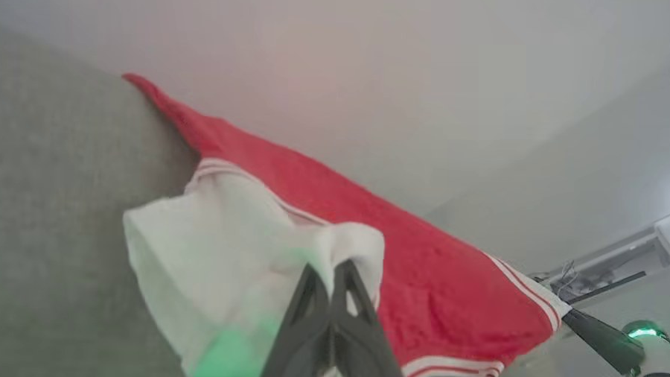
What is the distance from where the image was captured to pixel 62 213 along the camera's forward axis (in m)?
0.172

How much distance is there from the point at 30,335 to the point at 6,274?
1.09 inches

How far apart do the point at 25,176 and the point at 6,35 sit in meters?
0.106

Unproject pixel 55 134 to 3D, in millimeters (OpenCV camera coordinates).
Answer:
(-153, -30, 196)

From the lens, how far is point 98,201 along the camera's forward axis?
0.622 ft

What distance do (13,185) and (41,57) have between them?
0.335 ft

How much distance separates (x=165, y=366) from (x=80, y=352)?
0.118 ft

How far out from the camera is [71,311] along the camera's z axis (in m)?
0.149

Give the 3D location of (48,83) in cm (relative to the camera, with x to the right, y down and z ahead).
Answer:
(-17.0, -6.3, 21.4)

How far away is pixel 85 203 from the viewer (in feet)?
0.603

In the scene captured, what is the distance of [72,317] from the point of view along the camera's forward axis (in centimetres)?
14.8

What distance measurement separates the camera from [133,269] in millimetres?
172

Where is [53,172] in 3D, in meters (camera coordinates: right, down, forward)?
(-0.143, -0.008, 0.182)

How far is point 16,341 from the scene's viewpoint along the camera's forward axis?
13.0 centimetres

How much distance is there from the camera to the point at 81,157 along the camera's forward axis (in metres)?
0.199

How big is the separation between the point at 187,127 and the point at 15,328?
16.1cm

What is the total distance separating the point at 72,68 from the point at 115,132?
5.5 centimetres

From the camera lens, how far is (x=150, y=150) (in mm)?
236

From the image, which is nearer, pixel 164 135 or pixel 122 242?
pixel 122 242
